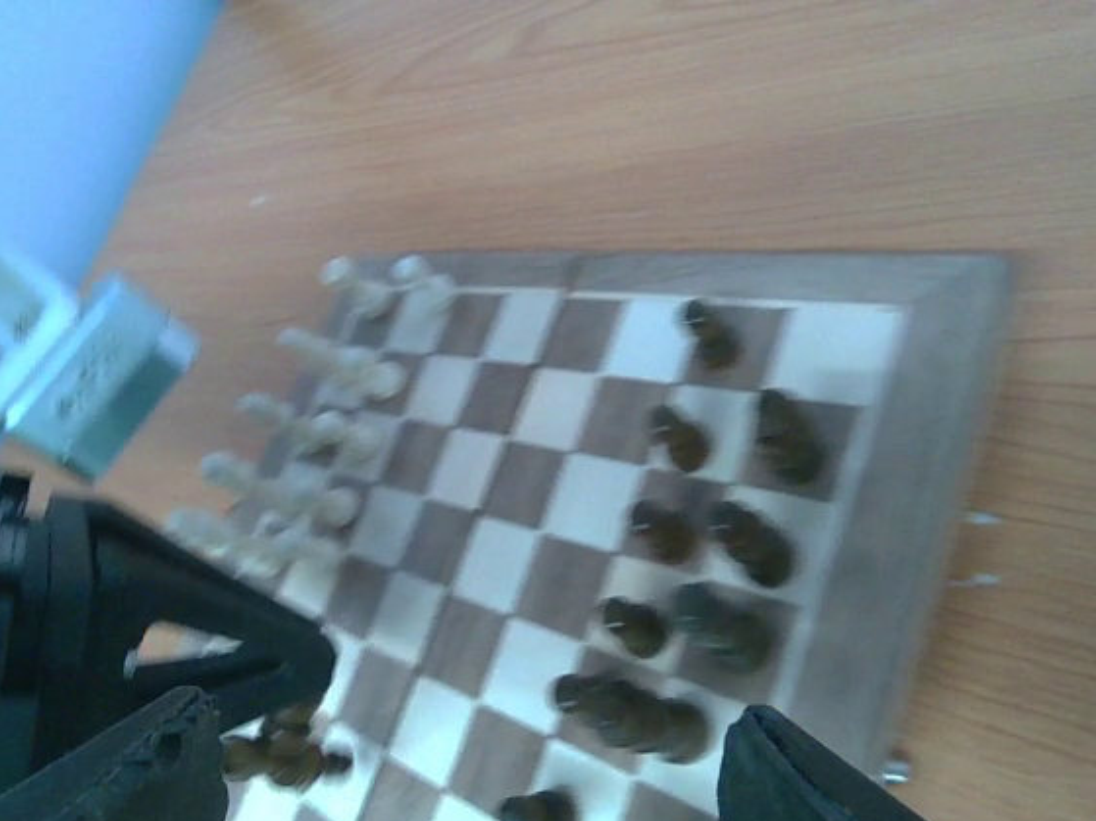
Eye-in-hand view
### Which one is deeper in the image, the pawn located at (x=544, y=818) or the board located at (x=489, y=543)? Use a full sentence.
Of the board located at (x=489, y=543) and the pawn located at (x=544, y=818), the one farther from the camera is the board.

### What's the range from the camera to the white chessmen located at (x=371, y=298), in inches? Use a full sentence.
The white chessmen located at (x=371, y=298) sits 14 inches from the camera.

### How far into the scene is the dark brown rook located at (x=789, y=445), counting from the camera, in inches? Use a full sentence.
The range from the camera to the dark brown rook located at (x=789, y=445) is 8 inches.

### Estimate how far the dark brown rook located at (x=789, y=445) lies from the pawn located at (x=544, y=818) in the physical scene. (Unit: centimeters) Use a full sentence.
The pawn located at (x=544, y=818) and the dark brown rook located at (x=789, y=445) sit about 12 centimeters from each other.

